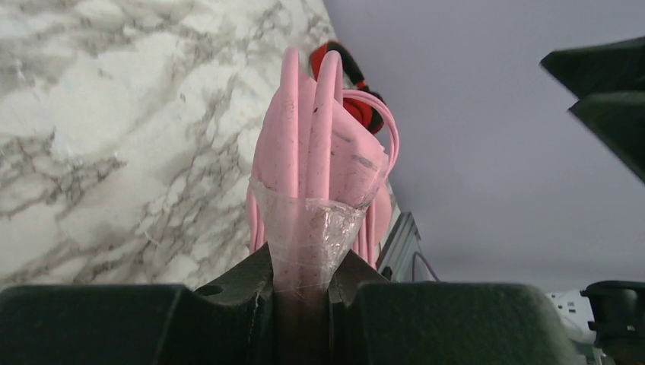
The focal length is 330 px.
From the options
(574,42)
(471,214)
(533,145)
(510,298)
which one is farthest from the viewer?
(471,214)

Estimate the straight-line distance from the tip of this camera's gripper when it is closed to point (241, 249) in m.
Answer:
0.28

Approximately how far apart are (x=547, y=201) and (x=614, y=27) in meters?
0.34

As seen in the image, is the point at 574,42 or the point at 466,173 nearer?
the point at 574,42

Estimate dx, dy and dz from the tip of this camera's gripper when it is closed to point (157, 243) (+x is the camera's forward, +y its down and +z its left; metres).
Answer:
(0.167, 0.037, 0.155)

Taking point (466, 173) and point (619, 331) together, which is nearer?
point (619, 331)

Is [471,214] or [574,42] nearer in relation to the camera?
[574,42]

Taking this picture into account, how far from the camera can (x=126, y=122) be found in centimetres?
31.1

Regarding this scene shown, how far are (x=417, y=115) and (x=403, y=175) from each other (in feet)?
0.52

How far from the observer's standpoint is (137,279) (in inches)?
11.60

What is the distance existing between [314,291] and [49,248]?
0.873 feet

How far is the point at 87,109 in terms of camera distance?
0.28m

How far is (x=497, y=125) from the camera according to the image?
69.0 cm

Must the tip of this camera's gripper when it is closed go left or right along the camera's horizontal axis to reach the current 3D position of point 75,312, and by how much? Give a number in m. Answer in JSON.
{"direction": "left", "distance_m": 0.018}

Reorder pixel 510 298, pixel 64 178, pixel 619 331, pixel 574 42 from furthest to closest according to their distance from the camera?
pixel 574 42 → pixel 619 331 → pixel 64 178 → pixel 510 298

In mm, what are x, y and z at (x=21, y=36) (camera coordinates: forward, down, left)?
(256, -117, 238)

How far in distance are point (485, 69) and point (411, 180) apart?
302 mm

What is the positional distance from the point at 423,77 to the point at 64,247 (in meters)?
0.68

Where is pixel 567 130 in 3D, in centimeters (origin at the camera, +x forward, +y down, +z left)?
(64.0, -11.0, -47.4)

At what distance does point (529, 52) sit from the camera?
0.61 m

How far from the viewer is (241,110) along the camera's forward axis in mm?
442

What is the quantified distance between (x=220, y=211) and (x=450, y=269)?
732 mm

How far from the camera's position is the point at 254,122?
1.504 feet

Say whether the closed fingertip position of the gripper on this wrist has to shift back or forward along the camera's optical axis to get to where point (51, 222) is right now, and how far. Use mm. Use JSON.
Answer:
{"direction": "forward", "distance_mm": 101}

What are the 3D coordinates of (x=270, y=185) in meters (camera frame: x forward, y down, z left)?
(0.085, 0.000, 0.014)

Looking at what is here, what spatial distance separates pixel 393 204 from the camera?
825mm

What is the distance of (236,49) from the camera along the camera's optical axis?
453 mm
